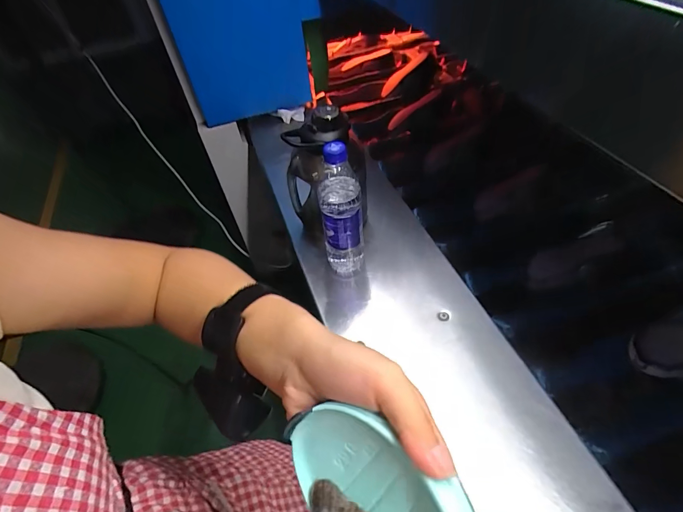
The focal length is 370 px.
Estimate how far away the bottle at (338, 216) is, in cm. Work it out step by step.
Opposite edges: (331, 141), (350, 276)
Real span ≈ 21.0 cm
Apparent span = √((350 - 331)² + (276 - 141)²) = 136 px
Distance = focal length × real span / apparent span = 370 × 21.0 / 136 = 57.1 cm
